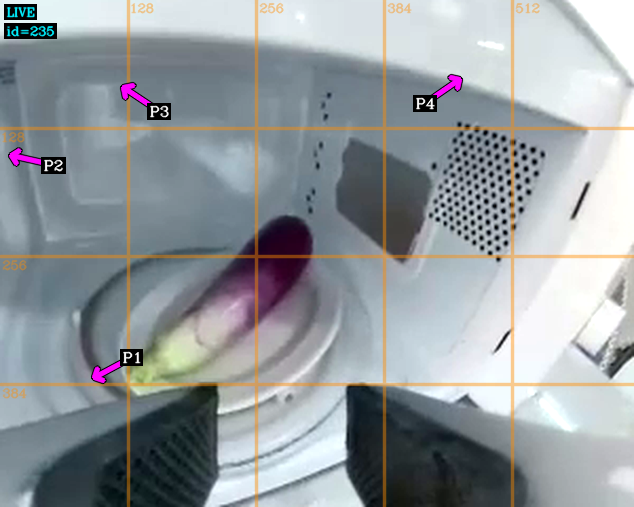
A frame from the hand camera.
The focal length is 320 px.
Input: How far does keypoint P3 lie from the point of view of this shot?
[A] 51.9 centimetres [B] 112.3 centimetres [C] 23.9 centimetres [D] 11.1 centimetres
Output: C
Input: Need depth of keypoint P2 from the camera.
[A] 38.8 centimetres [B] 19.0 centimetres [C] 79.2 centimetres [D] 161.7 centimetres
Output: B
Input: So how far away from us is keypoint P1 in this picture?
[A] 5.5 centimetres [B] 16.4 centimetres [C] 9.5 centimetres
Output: B
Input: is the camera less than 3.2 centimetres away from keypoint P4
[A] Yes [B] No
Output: B
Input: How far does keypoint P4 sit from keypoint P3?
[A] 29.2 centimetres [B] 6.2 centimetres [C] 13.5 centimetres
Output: A
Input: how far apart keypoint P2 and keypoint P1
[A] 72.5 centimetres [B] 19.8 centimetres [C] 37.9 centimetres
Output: B
